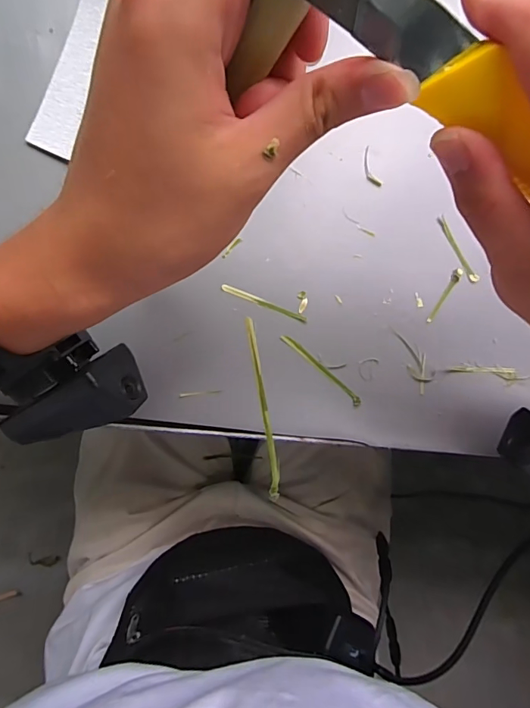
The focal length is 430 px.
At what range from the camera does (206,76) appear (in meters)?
0.126

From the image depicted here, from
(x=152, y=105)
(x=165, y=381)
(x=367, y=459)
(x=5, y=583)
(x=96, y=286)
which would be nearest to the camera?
(x=152, y=105)

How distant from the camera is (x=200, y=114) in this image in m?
0.130

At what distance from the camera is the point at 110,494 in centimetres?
49.8

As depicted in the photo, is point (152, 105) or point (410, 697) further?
point (410, 697)

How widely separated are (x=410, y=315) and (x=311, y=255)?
0.253 ft

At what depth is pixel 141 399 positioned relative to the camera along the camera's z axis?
0.209 m

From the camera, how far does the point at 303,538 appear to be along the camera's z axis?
493 mm

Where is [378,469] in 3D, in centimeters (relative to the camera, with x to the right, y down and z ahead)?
(14.6, 14.8, 55.7)

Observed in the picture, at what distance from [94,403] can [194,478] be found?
1.160 ft

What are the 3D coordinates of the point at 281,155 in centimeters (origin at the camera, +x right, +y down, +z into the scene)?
(0.5, -6.6, 14.3)

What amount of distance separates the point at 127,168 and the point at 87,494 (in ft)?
1.563

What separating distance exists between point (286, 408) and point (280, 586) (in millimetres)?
241

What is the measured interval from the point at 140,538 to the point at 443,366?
0.385m

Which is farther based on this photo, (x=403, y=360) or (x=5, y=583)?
(x=5, y=583)

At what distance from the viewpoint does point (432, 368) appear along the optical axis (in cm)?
28.5

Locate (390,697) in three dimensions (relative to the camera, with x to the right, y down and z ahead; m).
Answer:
(0.077, 0.210, 0.266)

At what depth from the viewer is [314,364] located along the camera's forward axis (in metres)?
0.278

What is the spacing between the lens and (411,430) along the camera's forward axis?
10.81 inches

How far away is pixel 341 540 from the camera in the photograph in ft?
1.631

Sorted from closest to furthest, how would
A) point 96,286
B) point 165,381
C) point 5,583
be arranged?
point 96,286 < point 165,381 < point 5,583

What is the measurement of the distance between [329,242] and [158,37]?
0.185 metres

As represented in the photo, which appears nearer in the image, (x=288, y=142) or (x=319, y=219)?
(x=288, y=142)
